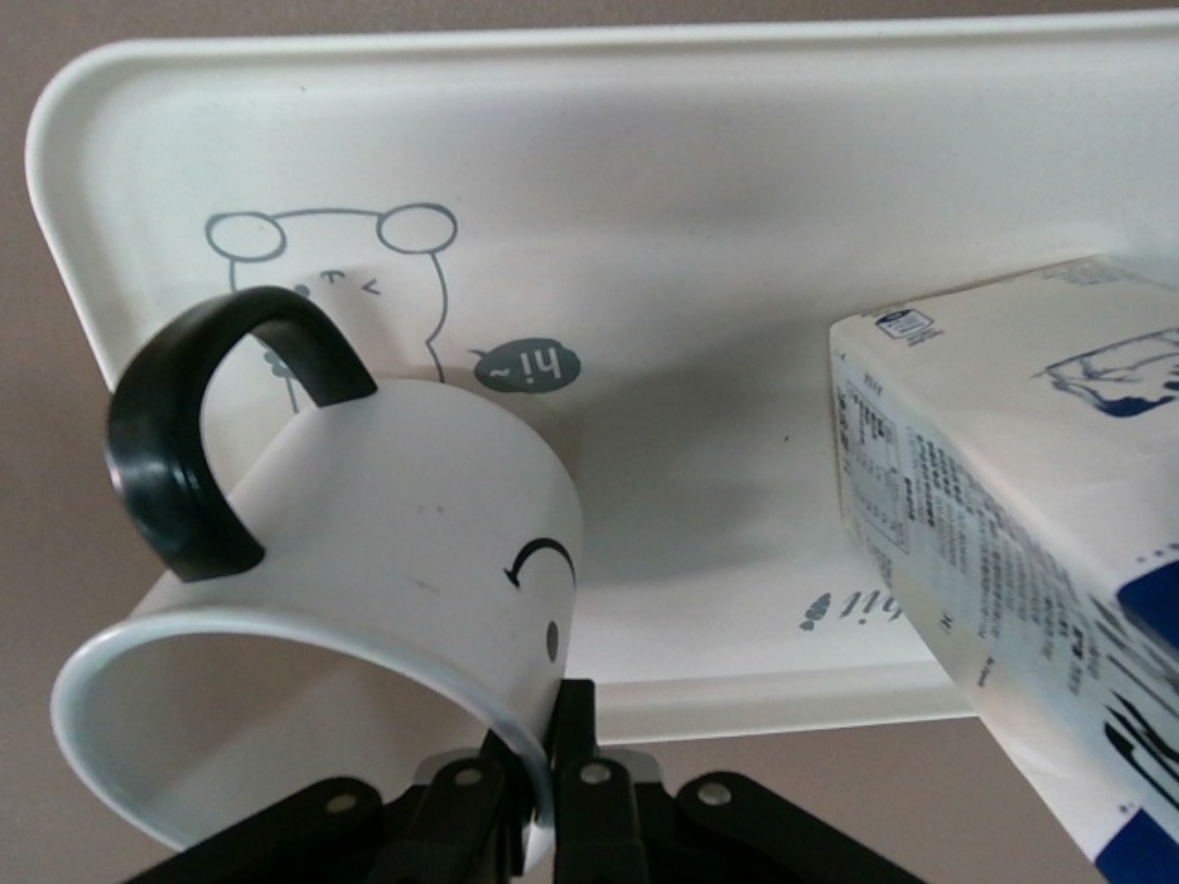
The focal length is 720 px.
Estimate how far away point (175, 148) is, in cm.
16.0
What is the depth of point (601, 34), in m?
0.151
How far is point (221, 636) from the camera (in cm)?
16.3
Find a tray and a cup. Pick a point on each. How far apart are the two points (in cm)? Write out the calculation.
Tray: at (612, 231), depth ≈ 17.5 cm
Cup: at (358, 612), depth ≈ 11.5 cm
Offset across the image ≈ 9.1 cm
Depth offset = 17.5 - 11.5 = 6.0 cm
Straight-line distance = √(offset across the image² + depth offset²) = √(9.1² + 6.0²) = 10.9 cm
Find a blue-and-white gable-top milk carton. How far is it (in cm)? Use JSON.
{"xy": [1008, 406], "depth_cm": 13.5}
